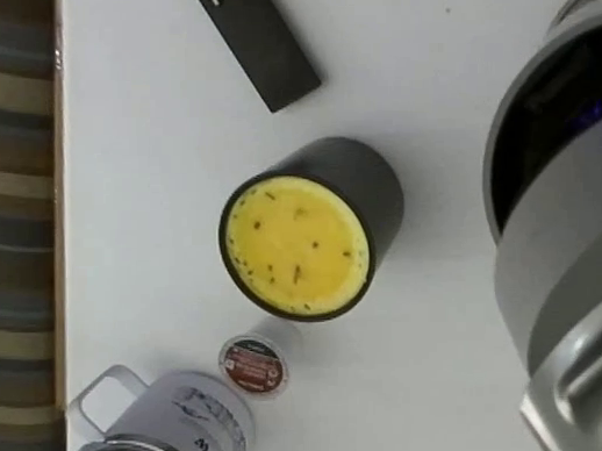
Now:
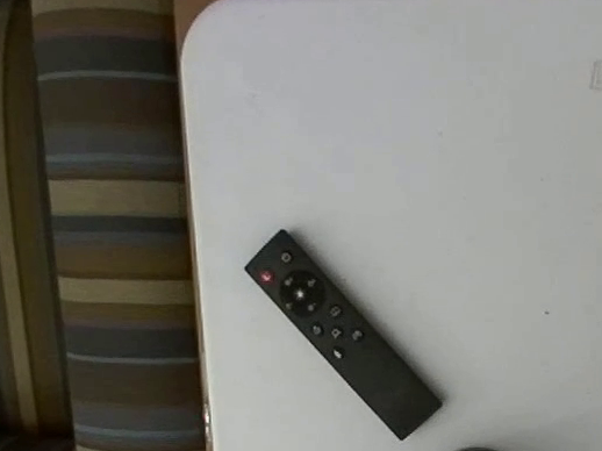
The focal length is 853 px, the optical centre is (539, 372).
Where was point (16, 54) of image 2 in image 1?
out of view
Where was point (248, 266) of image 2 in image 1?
out of view
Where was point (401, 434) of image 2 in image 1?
[273, 106]
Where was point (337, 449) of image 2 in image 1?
[202, 107]
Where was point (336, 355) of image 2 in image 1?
[213, 1]
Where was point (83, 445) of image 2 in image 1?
out of view
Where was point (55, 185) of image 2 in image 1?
out of view
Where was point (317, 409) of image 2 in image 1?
[185, 59]
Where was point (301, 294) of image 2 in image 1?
out of view
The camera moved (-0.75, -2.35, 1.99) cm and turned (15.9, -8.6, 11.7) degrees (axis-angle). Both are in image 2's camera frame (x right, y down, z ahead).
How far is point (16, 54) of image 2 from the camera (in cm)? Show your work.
In image 1: out of view, so can't triangulate
Estimated depth ≈ 82.4 cm
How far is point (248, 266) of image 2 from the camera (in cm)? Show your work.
In image 1: out of view, so can't triangulate
Estimated depth ≈ 54.5 cm
